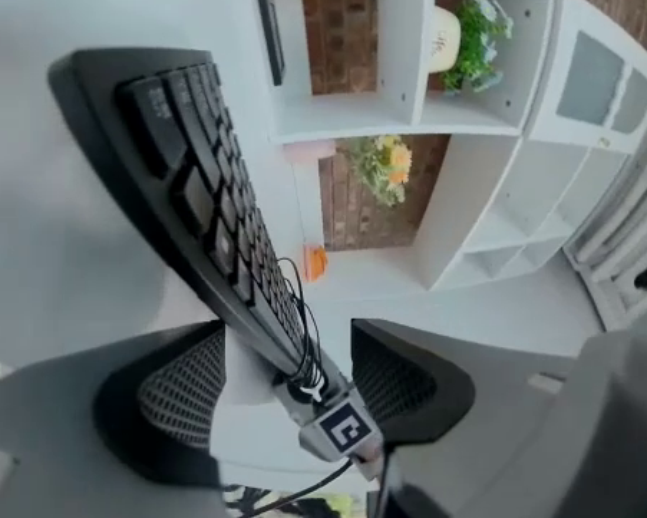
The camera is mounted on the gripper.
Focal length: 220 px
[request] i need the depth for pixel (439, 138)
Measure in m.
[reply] The camera is 0.642 metres from pixel (439, 138).
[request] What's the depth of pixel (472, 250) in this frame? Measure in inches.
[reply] 26.3 inches, roughly.
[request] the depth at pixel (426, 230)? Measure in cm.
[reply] Looks like 86.7 centimetres.
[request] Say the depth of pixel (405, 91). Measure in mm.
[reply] I'd say 293 millimetres.
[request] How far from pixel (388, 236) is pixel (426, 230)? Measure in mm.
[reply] That's roughly 262 millimetres.
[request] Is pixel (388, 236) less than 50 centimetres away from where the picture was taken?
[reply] No
